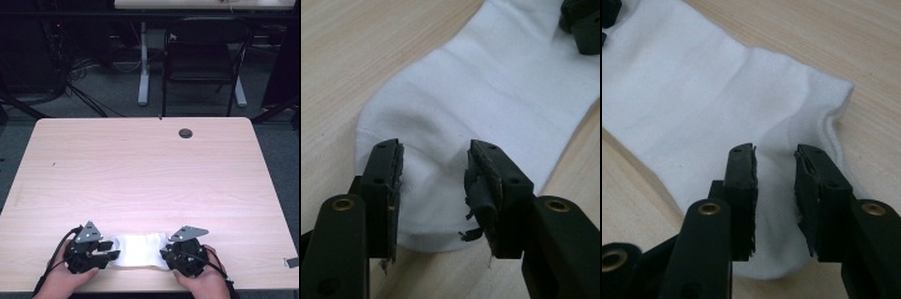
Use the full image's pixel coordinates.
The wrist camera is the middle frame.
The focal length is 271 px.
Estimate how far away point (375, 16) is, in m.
0.161
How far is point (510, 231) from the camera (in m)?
0.073
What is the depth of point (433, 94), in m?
0.121
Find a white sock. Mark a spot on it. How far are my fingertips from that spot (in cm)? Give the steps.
Where the fingertips would meet: at (435, 167), depth ≈ 11.4 cm
White sock: at (495, 106), depth ≈ 12.9 cm
Forward = object depth - fingertip depth = 12.9 - 11.4 = 1.5 cm
Right of the fingertips ≈ 3.0 cm
Down from the fingertips ≈ -2.8 cm
Straight-line distance = √(forward² + right² + down²) = √(1.5² + 3.0² + (-2.8)²) = 4.4 cm
